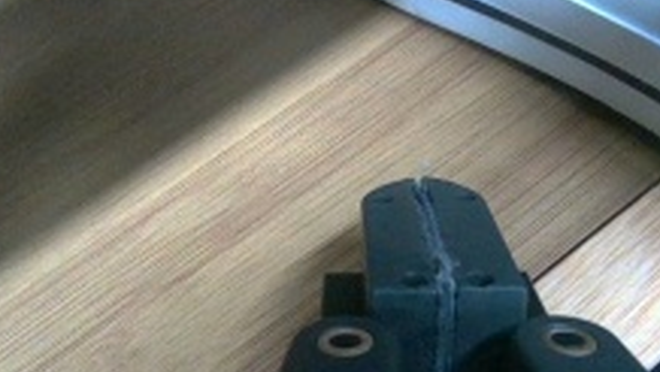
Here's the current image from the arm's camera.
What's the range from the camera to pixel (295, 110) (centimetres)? I'd say 13.5 centimeters.
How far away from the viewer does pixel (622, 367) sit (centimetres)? Somewhere near 6.6 centimeters.
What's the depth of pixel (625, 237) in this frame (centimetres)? The camera is 10.3 centimeters from pixel (625, 237).
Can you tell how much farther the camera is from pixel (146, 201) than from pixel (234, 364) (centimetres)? 2.2 centimeters.
